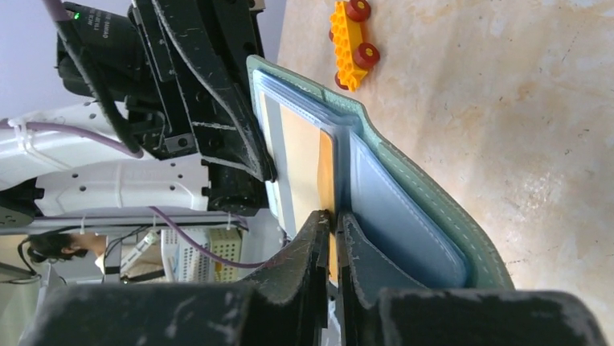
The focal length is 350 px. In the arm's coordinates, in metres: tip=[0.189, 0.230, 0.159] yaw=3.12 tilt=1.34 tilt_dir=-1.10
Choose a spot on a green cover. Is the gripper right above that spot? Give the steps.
Green cover: at (489, 277)
Going straight down, the gripper lands at: (543, 217)
Offset right in the picture ≈ 0.070 m (as if seen from straight overhead; perspective puts the point's pixel left of the landing spot)
Offset up in the picture ≈ -0.017 m
Picture right, in the arm's axes = (cos(yaw), sin(yaw)) = (cos(3.12), sin(3.12)) = (-1.000, 0.022)
Picture up, in the arm's axes = (-sin(yaw), cos(yaw)) = (-0.022, -1.000)
Move = offset right × picture right + offset up × picture up = 0.070 × (-1.000, 0.022) + (-0.017) × (-0.022, -1.000) = (-0.070, 0.019) m
Target = tip + move = (0.189, 0.230) + (-0.070, 0.019) = (0.119, 0.249) m
Distance to move = √((-0.070)² + 0.019²) = 0.073 m
Lined up (within 0.02 m)? 0.073 ≥ 0.02, so no
